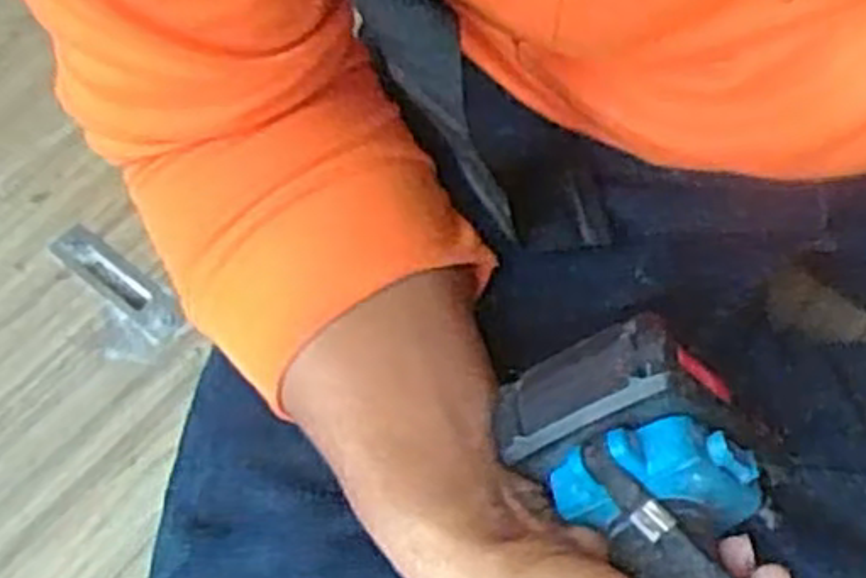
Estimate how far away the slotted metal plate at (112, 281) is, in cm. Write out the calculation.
Endpoints: (78, 226), (156, 350)
True span ≈ 8.7 cm
Span in the image = sqrt((156 - 78)^2 + (350 - 226)^2) = 146 px
Focal length ≈ 1090 px
Depth = focal length * true span / span in the image = 1090 * 8.7 / 146 = 65.0 cm
